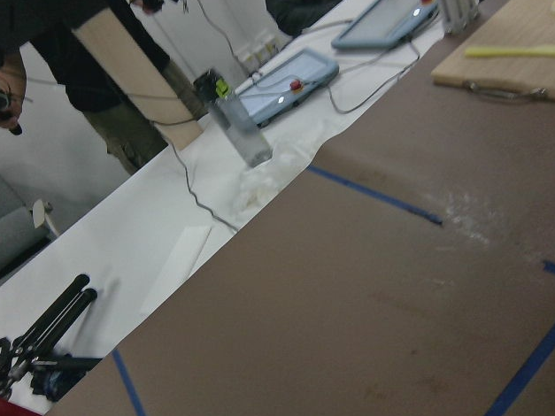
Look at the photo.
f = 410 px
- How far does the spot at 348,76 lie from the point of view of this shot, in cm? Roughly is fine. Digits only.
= 101
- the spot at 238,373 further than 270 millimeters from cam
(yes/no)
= yes
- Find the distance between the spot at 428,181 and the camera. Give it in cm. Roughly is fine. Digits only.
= 52
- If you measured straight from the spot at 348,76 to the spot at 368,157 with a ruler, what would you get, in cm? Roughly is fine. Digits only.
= 49
